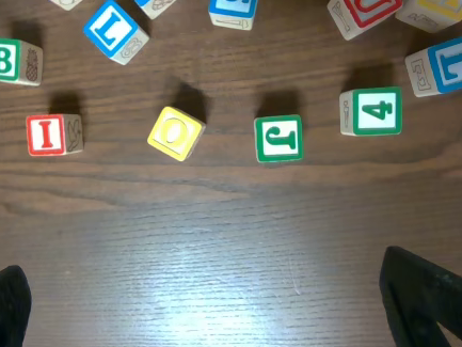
Put a dot at the midpoint of the green-faced cube at <369, 105> and the yellow-faced cube at <177, 130>: is the green-faced cube at <369, 105> to the dot's left or right?
=> right
After swapping the positions of the green-faced cube at <369, 105> and the yellow-faced cube at <177, 130> in an editor, which side of the green-faced cube at <369, 105> is the yellow-faced cube at <177, 130> on, right or left?
=> right
